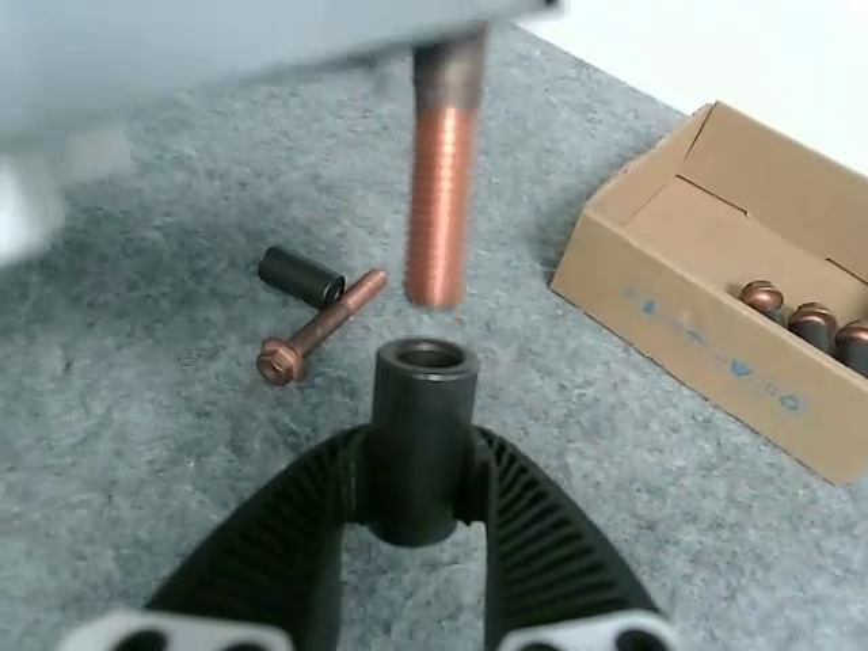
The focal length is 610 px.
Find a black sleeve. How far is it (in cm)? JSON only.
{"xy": [423, 427], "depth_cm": 10.9}
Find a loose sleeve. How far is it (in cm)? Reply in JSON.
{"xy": [301, 275], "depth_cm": 26.2}
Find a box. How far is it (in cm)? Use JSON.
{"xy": [678, 341], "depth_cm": 26.7}
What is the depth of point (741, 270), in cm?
33.4
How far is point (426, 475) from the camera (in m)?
0.11
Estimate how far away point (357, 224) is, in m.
0.31
